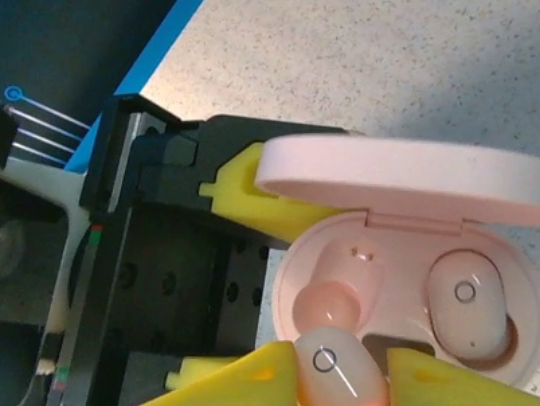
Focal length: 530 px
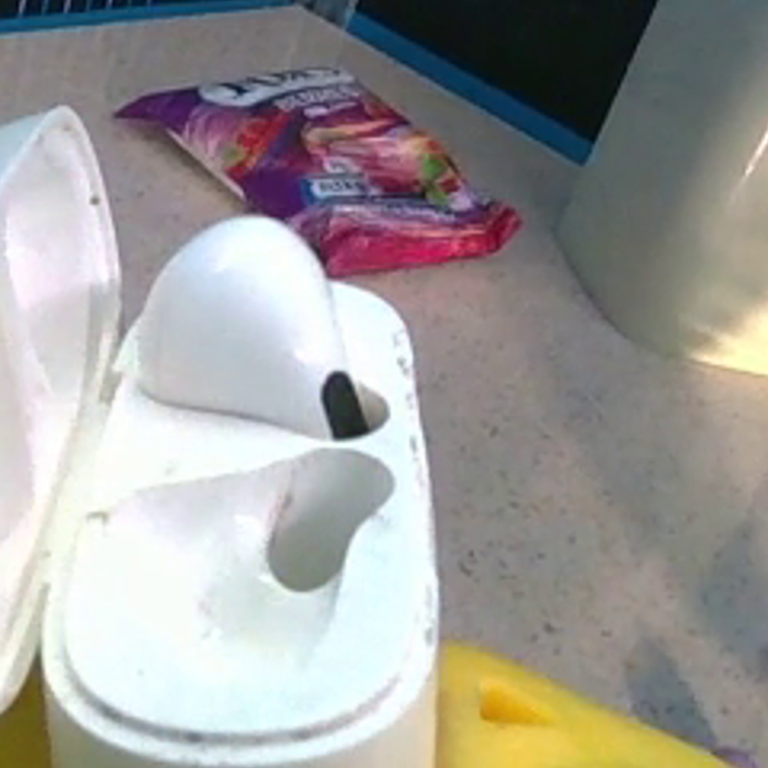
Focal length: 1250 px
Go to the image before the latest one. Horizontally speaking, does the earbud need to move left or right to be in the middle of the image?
left

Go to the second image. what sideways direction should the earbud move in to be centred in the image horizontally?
right

